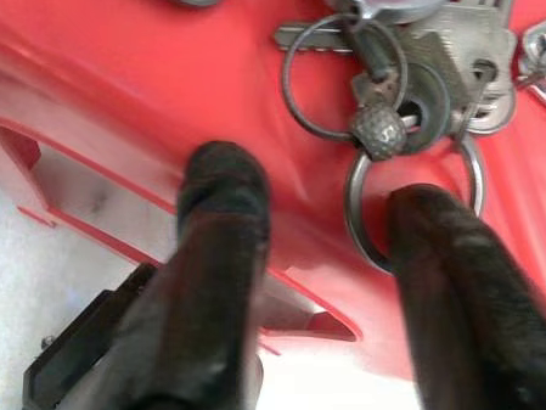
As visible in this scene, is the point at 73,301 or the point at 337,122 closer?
the point at 337,122

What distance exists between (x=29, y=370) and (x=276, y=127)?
0.222 m

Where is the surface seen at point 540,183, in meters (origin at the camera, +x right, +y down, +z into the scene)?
(0.068, -0.006, 0.122)

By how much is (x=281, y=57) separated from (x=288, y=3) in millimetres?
12

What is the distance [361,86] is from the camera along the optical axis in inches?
3.89

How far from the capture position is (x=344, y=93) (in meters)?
0.105

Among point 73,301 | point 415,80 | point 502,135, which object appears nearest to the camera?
point 415,80

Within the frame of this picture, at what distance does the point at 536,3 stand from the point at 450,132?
51mm

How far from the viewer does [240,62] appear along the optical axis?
101 millimetres

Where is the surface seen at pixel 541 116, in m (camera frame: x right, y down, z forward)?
(0.069, -0.023, 0.123)

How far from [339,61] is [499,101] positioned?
3.8 centimetres

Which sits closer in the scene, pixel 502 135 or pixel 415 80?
pixel 415 80

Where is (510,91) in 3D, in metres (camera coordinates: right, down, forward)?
(0.055, -0.026, 0.111)

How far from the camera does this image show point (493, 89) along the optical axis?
107 millimetres

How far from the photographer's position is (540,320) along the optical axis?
6.0cm

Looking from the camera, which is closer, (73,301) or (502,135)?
(502,135)

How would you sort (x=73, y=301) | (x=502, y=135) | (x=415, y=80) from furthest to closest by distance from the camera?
(x=73, y=301) → (x=502, y=135) → (x=415, y=80)

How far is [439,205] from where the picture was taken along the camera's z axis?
0.082 metres

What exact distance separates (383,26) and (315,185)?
0.035m

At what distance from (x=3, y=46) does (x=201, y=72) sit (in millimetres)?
37

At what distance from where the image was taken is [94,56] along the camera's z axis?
9.4 cm

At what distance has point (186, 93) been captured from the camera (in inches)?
3.85

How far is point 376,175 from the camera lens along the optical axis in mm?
100
